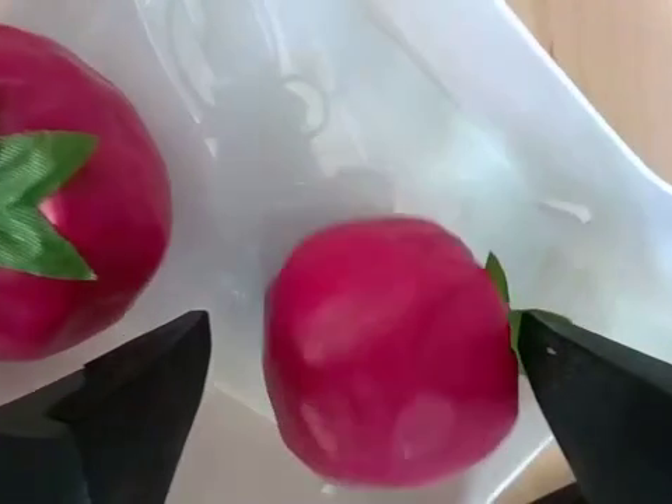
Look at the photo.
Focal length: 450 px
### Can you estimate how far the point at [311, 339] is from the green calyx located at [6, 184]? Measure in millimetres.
Around 66 mm

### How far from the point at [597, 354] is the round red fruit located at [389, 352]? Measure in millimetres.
Around 41 mm

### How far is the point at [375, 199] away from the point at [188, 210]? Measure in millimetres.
Around 60 mm

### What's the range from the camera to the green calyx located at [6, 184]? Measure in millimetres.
Around 72 mm

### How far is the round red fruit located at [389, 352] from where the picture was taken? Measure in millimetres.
Around 102 mm

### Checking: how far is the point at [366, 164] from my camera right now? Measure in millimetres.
Around 146 mm

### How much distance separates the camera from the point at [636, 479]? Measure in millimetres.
Around 72 mm

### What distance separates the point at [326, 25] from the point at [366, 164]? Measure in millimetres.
Around 42 mm

